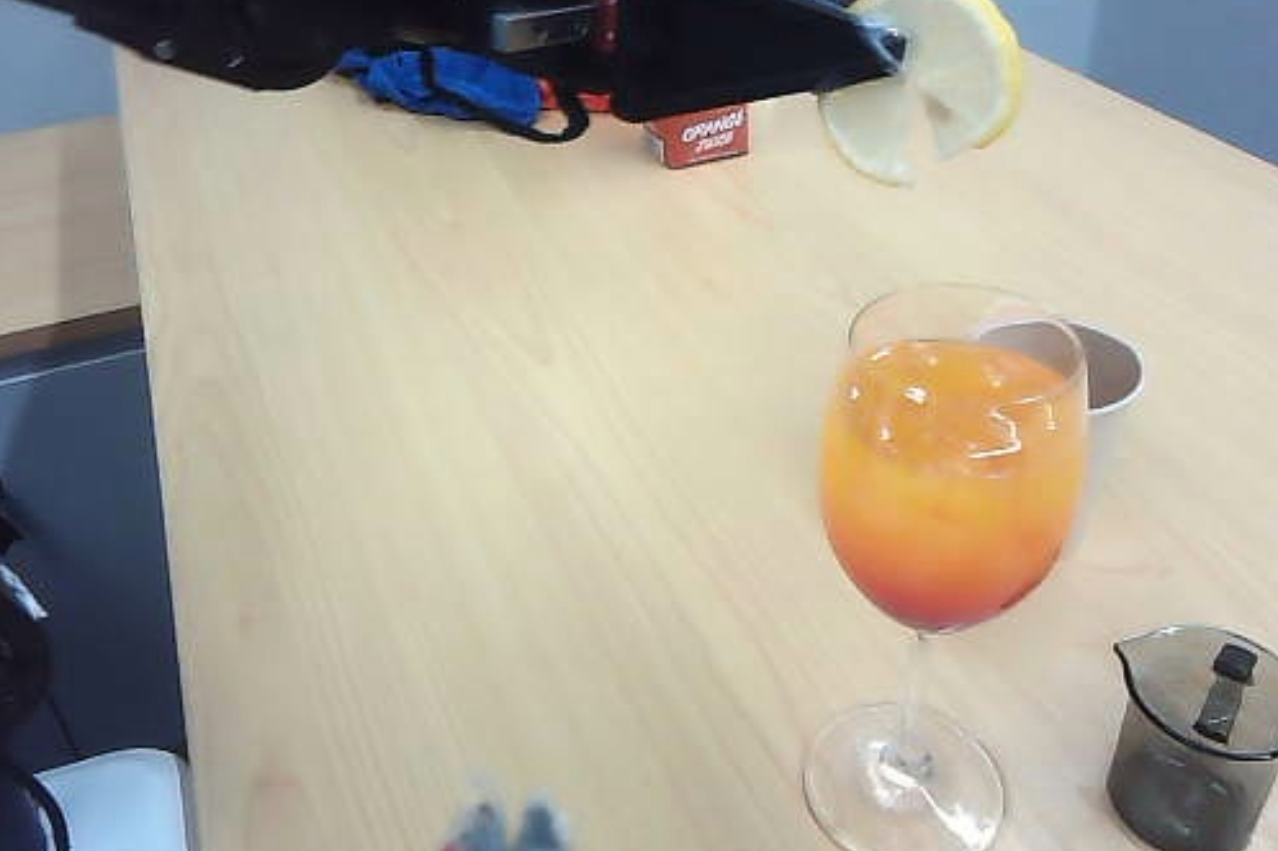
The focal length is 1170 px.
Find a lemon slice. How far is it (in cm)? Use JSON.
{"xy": [960, 73], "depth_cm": 32.4}
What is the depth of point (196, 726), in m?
0.485
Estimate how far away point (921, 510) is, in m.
0.329
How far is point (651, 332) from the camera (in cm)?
72.0
